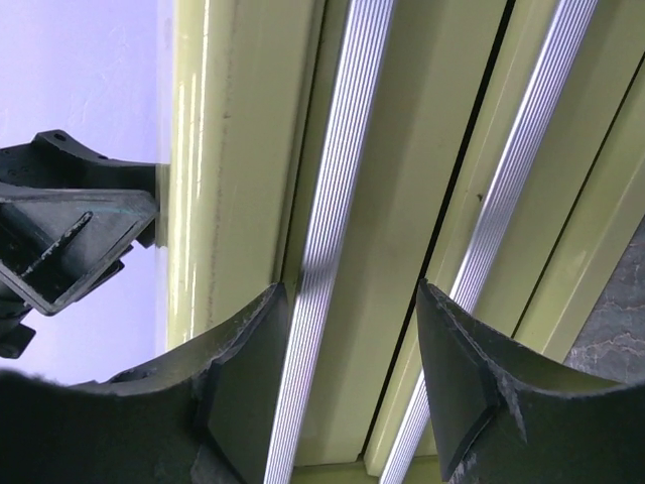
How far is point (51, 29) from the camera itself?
1.887ft

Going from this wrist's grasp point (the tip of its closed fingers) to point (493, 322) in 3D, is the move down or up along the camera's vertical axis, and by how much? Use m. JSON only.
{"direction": "down", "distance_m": 0.019}

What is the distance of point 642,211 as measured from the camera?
16.7cm

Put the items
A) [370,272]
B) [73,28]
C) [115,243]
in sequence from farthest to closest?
[73,28] → [115,243] → [370,272]

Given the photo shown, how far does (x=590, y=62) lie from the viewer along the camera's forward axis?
146 mm

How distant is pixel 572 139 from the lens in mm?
162

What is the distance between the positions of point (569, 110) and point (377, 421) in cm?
16.6

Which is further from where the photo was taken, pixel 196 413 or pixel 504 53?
pixel 504 53

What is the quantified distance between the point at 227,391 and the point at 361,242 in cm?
9.3

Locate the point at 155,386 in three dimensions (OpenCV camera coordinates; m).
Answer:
(-0.024, 0.021, 0.064)

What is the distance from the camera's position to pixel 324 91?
12.3 cm

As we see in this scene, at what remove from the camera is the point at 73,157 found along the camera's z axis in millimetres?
300

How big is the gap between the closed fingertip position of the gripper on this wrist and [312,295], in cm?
1.4

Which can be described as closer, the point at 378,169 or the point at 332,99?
the point at 332,99

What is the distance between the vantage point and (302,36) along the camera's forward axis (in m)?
0.111

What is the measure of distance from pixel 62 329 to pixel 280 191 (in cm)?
70.4

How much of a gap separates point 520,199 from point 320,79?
9.8cm

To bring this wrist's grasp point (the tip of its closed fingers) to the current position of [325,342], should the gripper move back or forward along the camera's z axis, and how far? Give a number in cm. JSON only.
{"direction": "forward", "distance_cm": 3.3}

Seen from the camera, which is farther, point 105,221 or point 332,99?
point 105,221

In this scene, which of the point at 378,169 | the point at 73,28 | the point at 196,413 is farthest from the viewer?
the point at 73,28

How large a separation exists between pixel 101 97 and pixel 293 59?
59.4 cm

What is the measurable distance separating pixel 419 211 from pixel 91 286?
195mm

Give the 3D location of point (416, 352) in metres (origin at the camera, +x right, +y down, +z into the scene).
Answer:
(0.042, 0.049, 0.190)

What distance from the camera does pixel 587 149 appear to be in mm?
166

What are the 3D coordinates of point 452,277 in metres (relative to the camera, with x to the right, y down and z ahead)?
(0.050, 0.014, 0.165)

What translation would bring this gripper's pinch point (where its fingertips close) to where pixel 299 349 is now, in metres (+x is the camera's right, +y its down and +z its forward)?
(-0.018, 0.023, 0.015)

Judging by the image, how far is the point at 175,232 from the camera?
0.466 feet
